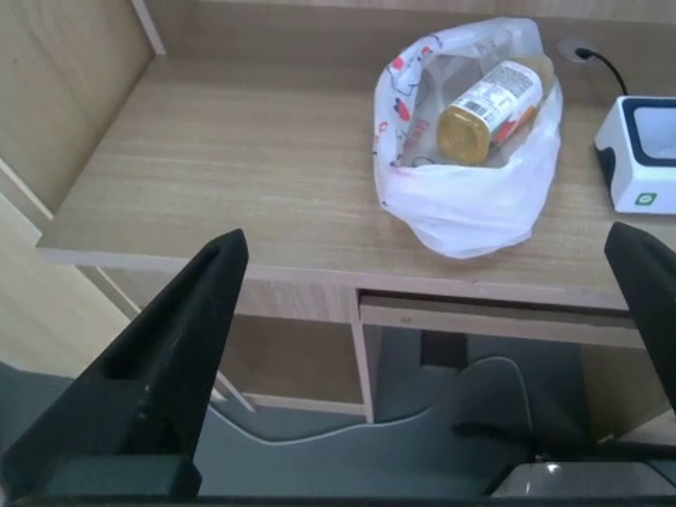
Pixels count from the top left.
how far away is point (320,38) from the camera in this shot
Measure in centimeters. Round it. Tell me briefly. -> The camera sees point (320,38) at a depth of 69 centimeters.
I want to know how far point (24,34) is from the camera. Measure in centimeters. Round it. Tell me briefly. -> From where the picture was taken, point (24,34) is about 50 centimeters away.
Is it more than 140 centimeters from the camera to point (138,76)? Answer yes or no. -> no
Could you tell me how far apart point (24,34) and point (283,282) really are (centimeters)? Round it. Tell me briefly. -> Taking depth into account, point (24,34) and point (283,282) are 36 centimeters apart.
What's the distance from my viewpoint to point (240,66) (centimeters)? Round it. Tell me briefly. -> From where the picture was taken, point (240,66) is about 66 centimeters away.
From where this photo was taken, how far away is point (88,92) (centimeters)? Round it. Tell me briefly. -> The distance from the camera to point (88,92) is 58 centimeters.
